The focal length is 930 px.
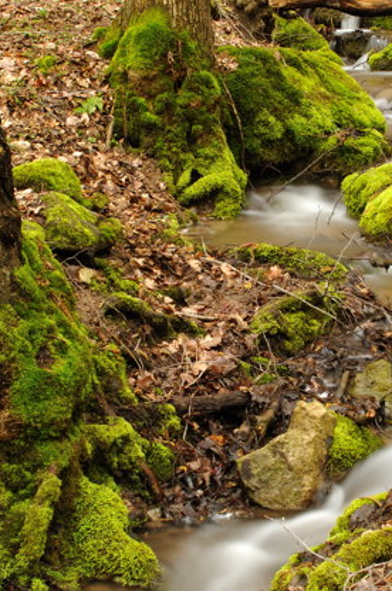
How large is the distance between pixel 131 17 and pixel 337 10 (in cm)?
441

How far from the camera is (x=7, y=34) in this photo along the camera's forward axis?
1031 cm

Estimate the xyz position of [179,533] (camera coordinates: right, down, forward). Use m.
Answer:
(-0.09, 1.32, 5.24)

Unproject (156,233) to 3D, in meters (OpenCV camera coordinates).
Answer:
(-0.33, -0.53, 7.95)

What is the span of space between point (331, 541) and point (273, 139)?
582cm

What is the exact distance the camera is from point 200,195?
8.90 meters

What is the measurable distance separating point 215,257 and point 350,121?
3652 millimetres

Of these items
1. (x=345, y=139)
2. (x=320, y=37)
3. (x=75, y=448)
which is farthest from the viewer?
(x=320, y=37)

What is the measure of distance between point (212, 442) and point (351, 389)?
1.11m

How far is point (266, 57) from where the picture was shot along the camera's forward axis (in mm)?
10095

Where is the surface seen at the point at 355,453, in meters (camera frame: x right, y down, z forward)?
(0.99, 0.98, 5.77)

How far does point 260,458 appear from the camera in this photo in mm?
5627

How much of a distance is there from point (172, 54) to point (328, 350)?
384 centimetres

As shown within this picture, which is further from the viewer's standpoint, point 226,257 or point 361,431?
point 226,257

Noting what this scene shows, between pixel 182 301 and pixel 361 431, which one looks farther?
pixel 182 301

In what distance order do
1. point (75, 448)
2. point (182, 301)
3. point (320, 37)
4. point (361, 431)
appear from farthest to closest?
point (320, 37) > point (182, 301) > point (361, 431) > point (75, 448)

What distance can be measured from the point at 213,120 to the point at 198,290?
2625 millimetres

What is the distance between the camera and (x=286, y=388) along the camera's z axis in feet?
20.8

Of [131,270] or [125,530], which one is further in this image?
[131,270]

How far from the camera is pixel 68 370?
4.94 m

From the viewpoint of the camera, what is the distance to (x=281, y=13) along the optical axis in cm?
1250

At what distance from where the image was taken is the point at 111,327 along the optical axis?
20.8 ft

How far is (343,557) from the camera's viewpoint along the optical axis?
4.32m
